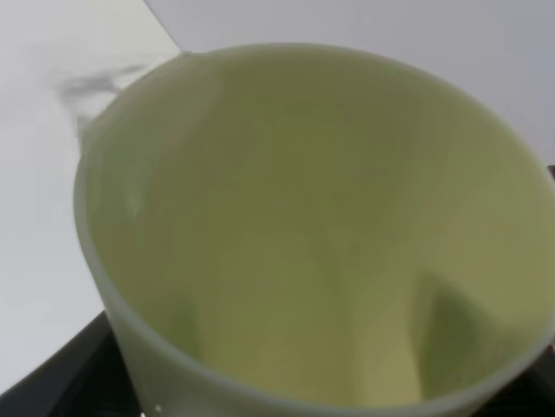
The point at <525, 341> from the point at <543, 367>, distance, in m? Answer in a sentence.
The 3D distance between the point at <525, 341> and the point at <543, 367> comes to 0.008 m.
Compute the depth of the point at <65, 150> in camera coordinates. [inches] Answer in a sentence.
In camera coordinates, the point at <65, 150> has a depth of 10.1 in.
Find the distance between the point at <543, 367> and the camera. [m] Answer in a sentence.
In this image, the depth of the point at <543, 367> is roughly 0.088 m.
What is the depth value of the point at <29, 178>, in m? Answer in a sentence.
In this image, the depth of the point at <29, 178> is roughly 0.239 m.
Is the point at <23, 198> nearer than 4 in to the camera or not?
no
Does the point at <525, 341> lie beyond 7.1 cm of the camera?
yes
